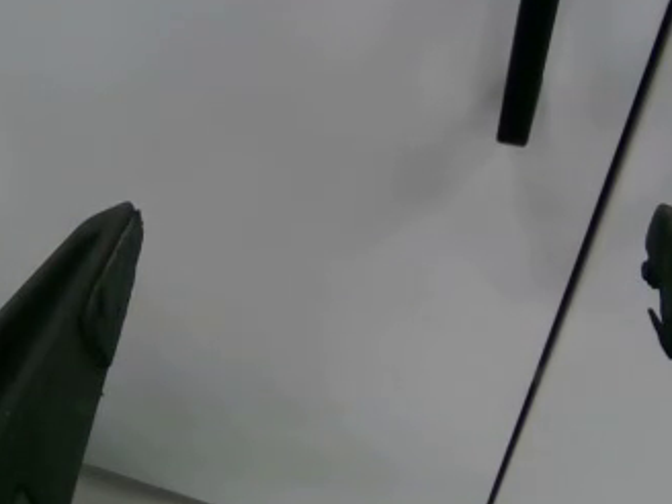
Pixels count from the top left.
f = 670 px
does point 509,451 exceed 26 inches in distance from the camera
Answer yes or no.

no

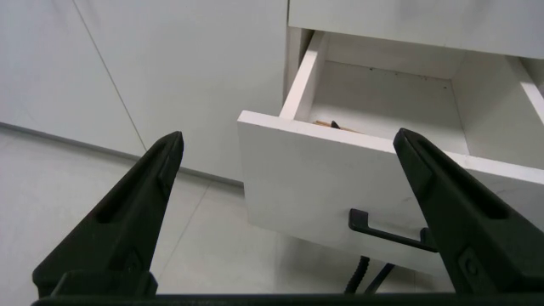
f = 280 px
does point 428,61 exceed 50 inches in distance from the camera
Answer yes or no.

no

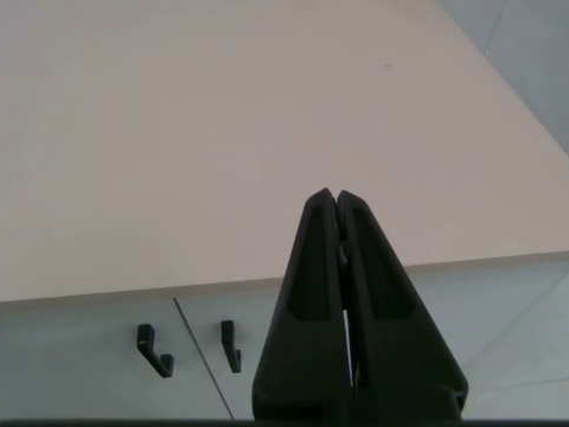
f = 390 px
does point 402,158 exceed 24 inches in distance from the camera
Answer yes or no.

no

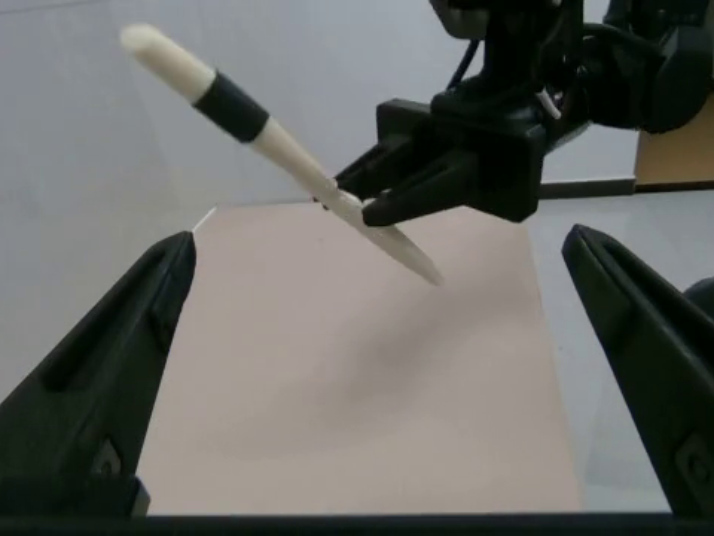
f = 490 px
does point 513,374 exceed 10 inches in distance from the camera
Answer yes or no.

yes

